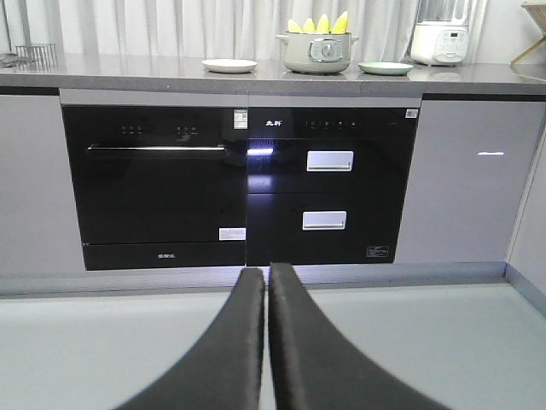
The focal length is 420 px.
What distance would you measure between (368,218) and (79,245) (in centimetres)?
106.8

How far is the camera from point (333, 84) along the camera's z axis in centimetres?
138.9

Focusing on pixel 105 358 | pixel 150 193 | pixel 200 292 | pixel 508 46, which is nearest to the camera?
pixel 105 358

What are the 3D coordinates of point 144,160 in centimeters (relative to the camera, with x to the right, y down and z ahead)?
(-40.2, -9.2, 142.7)

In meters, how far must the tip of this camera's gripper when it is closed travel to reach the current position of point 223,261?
1.531

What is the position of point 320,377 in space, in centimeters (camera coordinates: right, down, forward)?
(0.9, 3.0, 6.6)

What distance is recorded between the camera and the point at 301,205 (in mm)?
1563

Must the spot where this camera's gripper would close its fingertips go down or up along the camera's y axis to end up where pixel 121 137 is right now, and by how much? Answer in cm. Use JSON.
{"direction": "up", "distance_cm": 19.3}

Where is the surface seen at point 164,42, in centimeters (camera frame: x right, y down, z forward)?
(-44.6, -65.0, 190.2)

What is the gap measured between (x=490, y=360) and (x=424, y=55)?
1.225 m

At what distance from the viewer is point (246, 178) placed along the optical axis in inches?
58.94

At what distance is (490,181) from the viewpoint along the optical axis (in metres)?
1.597

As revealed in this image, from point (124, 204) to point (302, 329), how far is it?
1.485m

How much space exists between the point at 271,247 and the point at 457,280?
0.803 metres

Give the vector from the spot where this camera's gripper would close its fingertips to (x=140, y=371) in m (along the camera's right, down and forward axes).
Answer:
(-0.371, 0.520, 1.158)

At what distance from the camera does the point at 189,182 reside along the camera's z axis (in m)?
1.477

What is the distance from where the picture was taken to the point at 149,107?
1.370 m

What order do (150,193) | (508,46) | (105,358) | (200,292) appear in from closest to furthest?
(105,358)
(150,193)
(200,292)
(508,46)

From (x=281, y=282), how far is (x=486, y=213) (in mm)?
1772

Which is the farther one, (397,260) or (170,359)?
(397,260)

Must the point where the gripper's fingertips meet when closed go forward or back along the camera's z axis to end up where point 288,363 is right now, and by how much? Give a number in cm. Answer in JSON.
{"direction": "back", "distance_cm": 4.7}

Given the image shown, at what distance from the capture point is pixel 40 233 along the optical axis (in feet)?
4.902

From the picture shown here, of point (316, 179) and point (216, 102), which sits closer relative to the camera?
point (216, 102)

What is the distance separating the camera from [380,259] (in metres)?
1.694

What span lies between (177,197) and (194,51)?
0.783m

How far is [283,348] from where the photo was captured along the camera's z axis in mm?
82

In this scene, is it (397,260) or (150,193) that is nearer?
(150,193)
